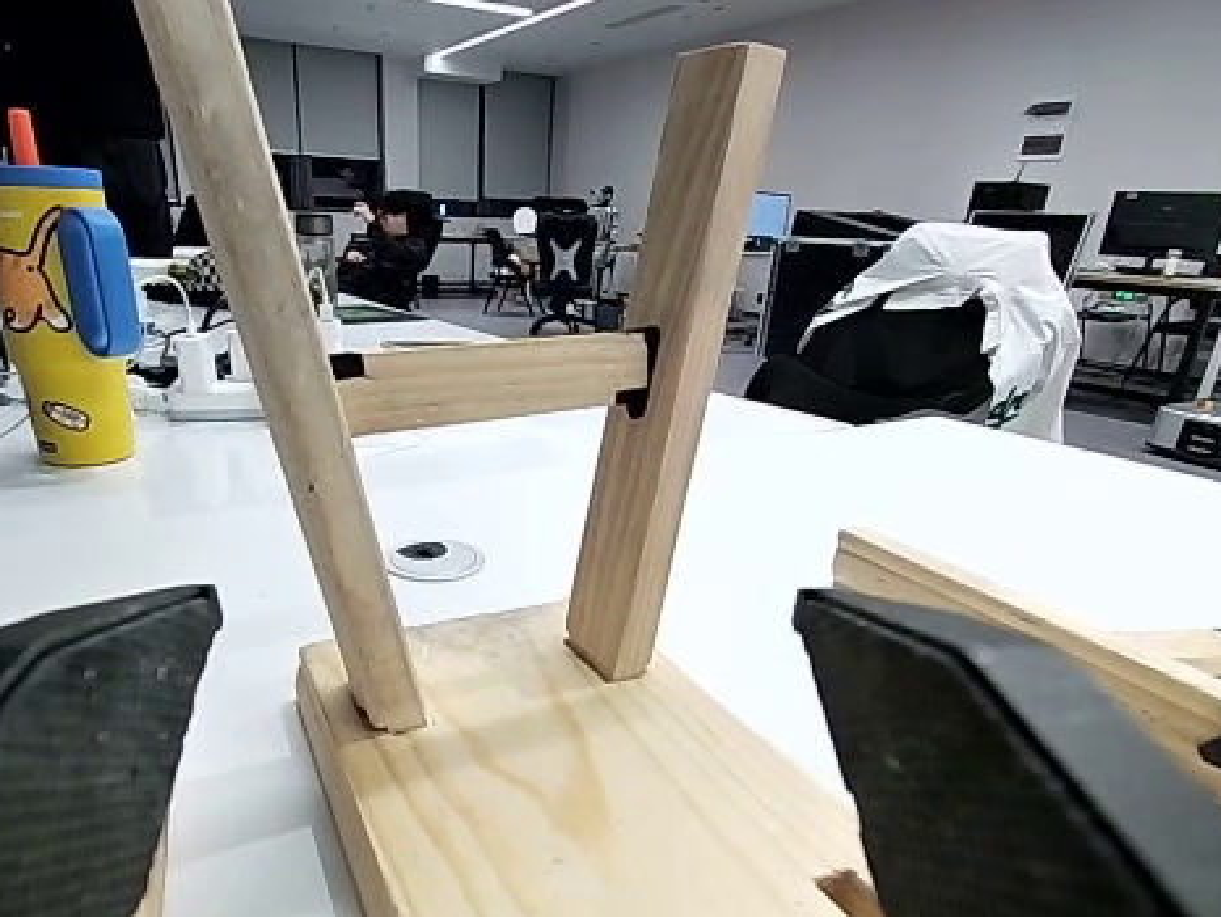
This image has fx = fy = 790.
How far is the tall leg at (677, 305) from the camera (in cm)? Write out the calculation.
Real size ≈ 20.3 cm
Edges: (596, 668), (735, 47)
Apparent size = sqrt((735 - 596)^2 + (668 - 47)^2) = 636 px
Distance from the camera = focal length * real size / apparent size = 790 * 20.3 / 636 = 25.2 cm
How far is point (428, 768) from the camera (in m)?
0.239
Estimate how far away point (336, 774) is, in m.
0.245
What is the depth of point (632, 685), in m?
0.286
